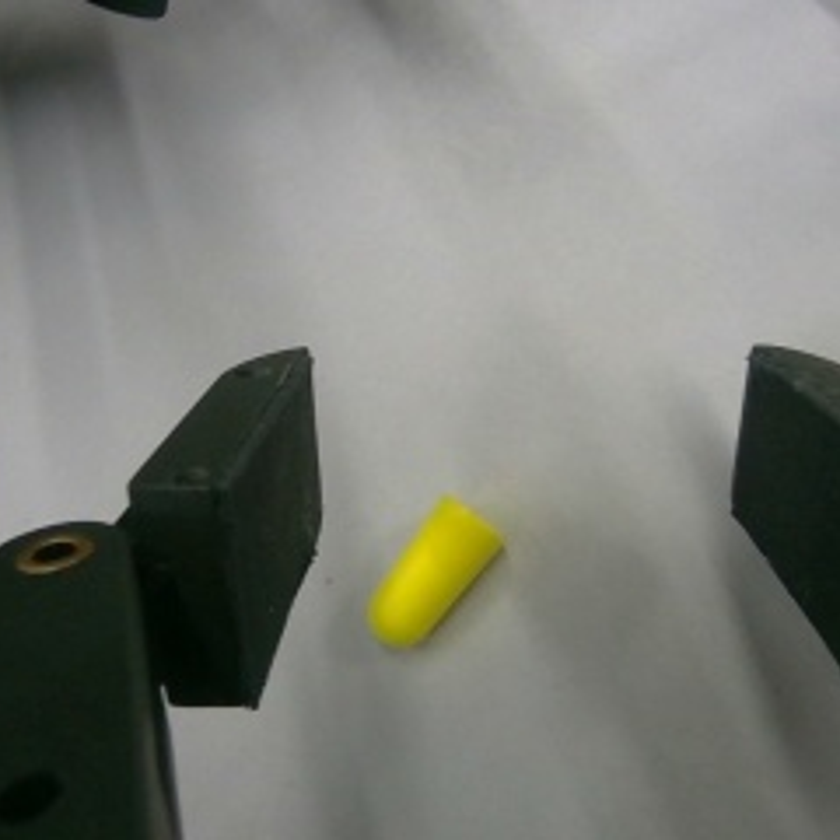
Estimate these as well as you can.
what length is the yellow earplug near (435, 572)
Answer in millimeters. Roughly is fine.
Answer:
close to 24 mm
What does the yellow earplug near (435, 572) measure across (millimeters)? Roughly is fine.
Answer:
That'd be about 11 mm.
